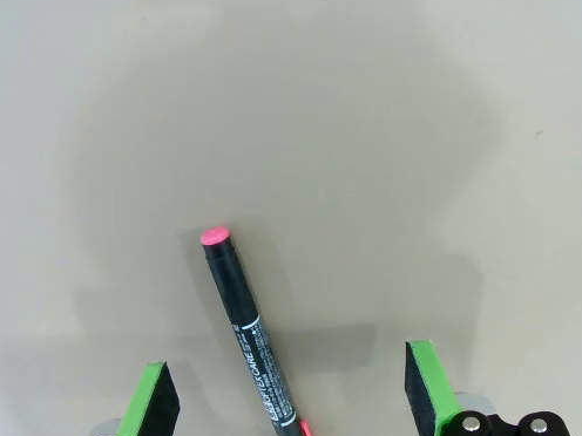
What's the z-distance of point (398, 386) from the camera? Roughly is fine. roughly 17 cm
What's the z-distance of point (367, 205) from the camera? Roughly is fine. roughly 13 cm
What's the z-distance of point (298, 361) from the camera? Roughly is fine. roughly 16 cm
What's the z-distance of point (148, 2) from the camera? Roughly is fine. roughly 11 cm
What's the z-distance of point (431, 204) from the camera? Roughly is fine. roughly 13 cm
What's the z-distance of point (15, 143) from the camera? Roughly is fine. roughly 13 cm
